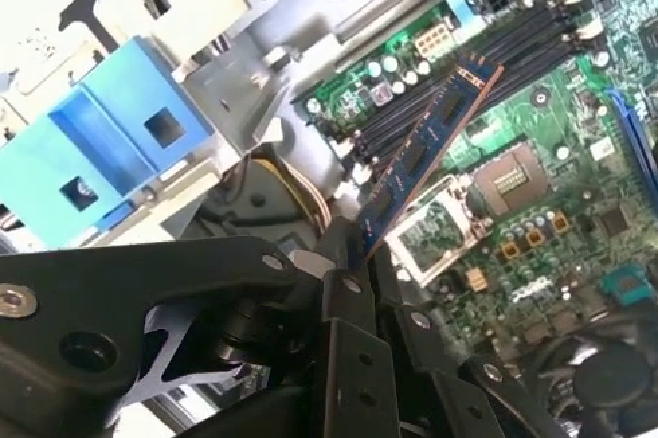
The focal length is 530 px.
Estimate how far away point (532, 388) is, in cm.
33.2
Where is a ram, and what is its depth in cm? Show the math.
Position in the image: (430, 148)
Edge pixels: (361, 234), (486, 59)
Size in pixels = √((486 − 361)² + (234 − 59)²) = 215 px
True size ≈ 5.6 cm
Distance = focal length × true size ÷ size in pixels = 530 × 5.6 ÷ 215 = 13.8 cm
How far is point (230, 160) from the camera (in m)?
0.197
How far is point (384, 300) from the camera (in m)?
0.129
